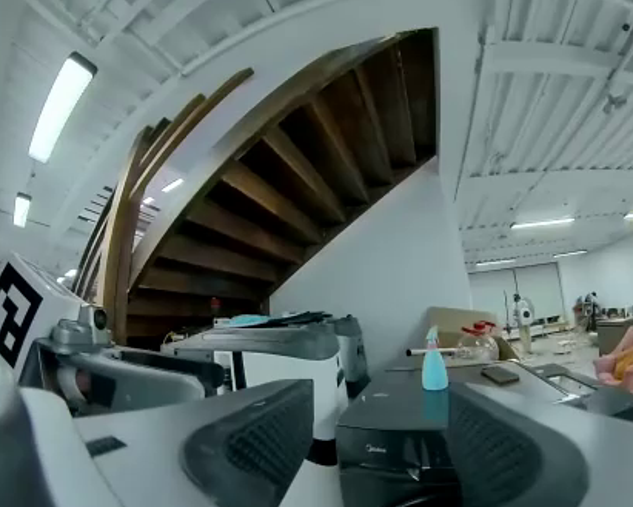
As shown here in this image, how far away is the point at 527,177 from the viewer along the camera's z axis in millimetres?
2112

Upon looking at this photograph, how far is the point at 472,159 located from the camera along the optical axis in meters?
2.11

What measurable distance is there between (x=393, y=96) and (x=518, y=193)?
9.187 feet

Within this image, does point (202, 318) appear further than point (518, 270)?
No

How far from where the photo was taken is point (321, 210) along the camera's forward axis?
1.93 meters

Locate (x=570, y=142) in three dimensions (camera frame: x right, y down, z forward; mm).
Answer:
(2613, -1310, 1392)

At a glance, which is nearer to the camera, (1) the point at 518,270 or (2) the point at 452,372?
(2) the point at 452,372

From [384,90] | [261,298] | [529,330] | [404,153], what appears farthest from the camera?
[529,330]

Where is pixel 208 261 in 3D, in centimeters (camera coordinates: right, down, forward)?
(-73.6, 4.7, 158.9)

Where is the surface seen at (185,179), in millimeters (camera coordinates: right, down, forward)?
(-721, -394, 1224)

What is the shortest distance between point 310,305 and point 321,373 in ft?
4.58

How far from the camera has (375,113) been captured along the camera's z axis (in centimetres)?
138.7

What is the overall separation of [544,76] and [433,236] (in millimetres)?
1667

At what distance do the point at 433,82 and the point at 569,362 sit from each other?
517.0 cm

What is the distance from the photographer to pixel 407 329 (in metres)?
1.80

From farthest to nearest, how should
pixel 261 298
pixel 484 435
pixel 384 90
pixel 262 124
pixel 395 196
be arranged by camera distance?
pixel 261 298, pixel 395 196, pixel 384 90, pixel 262 124, pixel 484 435

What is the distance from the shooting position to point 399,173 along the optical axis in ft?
6.68

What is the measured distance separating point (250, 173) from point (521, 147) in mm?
2626

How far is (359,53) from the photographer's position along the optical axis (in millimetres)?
933

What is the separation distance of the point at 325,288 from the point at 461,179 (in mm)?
1838

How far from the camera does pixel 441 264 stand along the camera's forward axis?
1.85 m

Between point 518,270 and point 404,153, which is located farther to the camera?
point 518,270

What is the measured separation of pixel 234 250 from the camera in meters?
1.81
